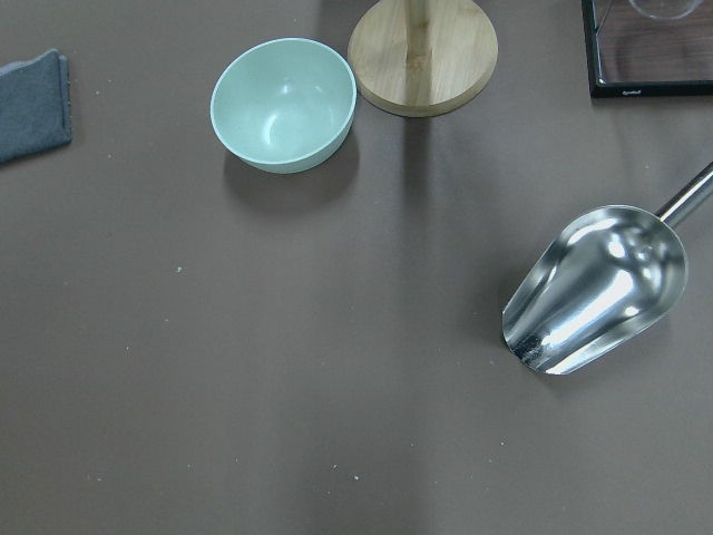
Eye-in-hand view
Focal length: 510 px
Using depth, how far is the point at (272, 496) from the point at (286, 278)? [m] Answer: Approximately 0.183 m.
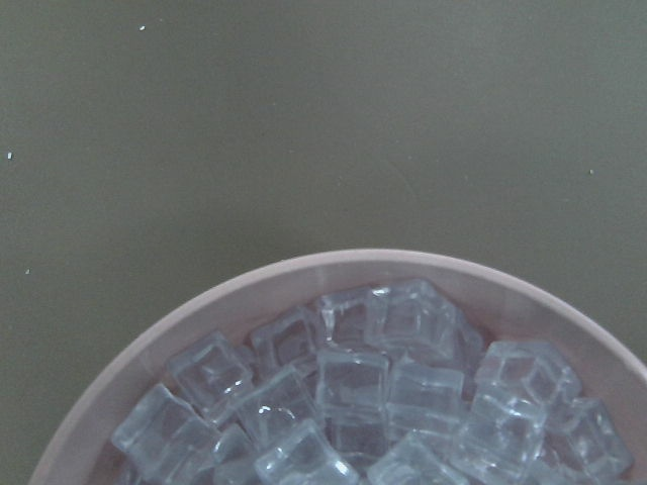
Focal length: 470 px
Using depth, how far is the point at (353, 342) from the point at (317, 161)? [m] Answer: Approximately 0.107 m.
